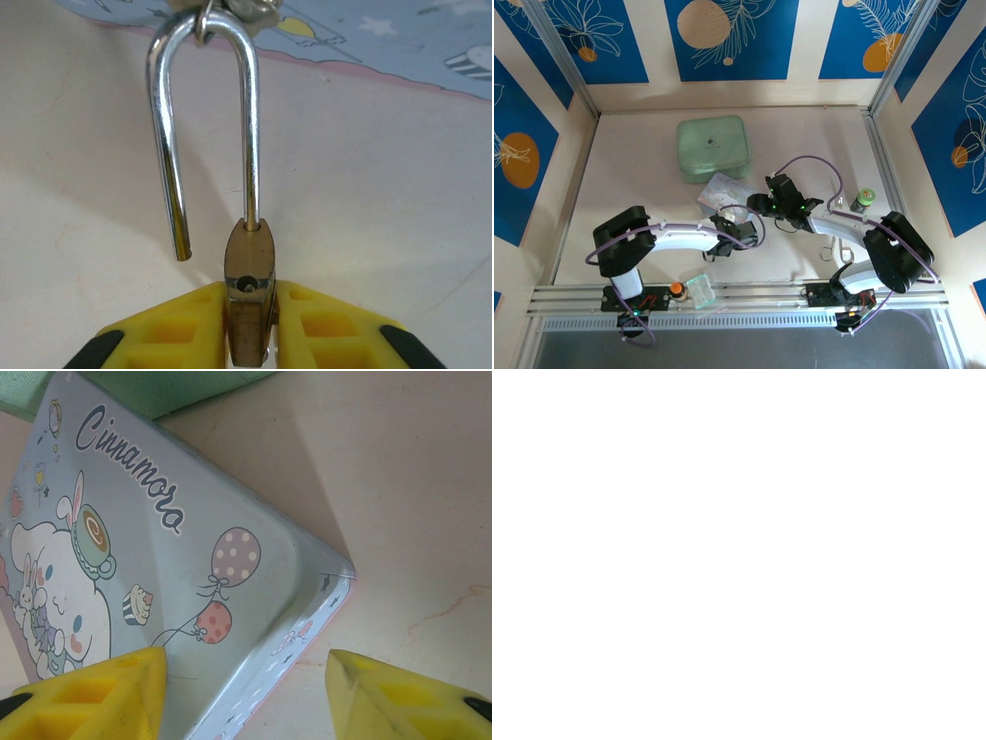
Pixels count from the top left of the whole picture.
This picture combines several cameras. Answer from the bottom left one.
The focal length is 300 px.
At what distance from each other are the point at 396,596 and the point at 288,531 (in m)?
0.079

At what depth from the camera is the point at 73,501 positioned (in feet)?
0.429

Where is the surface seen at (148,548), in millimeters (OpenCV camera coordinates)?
(-32, -2, 101)

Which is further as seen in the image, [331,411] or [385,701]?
[331,411]

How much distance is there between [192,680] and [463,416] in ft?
0.476

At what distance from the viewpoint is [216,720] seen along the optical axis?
97mm

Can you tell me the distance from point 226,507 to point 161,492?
28mm

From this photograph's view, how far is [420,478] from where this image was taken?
0.129 metres

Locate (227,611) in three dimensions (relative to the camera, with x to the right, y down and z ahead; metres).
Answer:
(-0.004, 0.016, 0.082)

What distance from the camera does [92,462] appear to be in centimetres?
12.5

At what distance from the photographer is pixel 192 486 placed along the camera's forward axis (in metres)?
0.094

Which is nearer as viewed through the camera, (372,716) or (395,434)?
(372,716)

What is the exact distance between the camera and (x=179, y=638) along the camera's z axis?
91 mm

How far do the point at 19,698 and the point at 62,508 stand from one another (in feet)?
0.312

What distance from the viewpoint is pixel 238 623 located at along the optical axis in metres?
0.080

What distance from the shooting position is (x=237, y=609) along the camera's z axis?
0.081 metres

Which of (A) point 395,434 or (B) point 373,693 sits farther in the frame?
(A) point 395,434

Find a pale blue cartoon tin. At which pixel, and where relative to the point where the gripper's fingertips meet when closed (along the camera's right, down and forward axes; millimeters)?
(154, 525), offset (-32, -44, 7)
